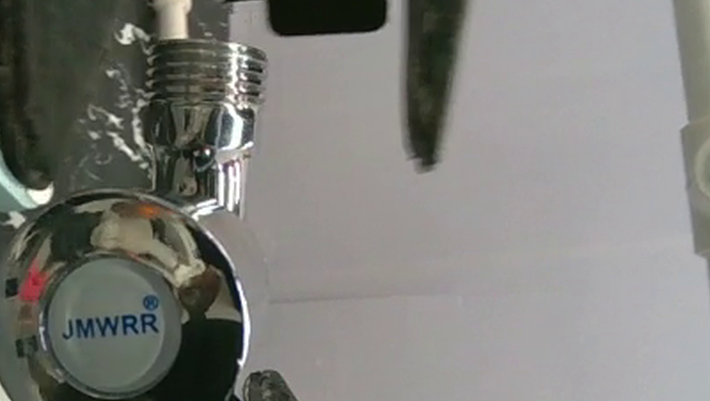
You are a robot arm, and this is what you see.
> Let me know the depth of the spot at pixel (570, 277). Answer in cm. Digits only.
74.1
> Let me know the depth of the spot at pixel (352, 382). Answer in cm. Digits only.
74.1
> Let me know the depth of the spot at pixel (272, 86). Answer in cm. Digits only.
87.8
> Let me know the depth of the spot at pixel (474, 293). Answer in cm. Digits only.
75.2
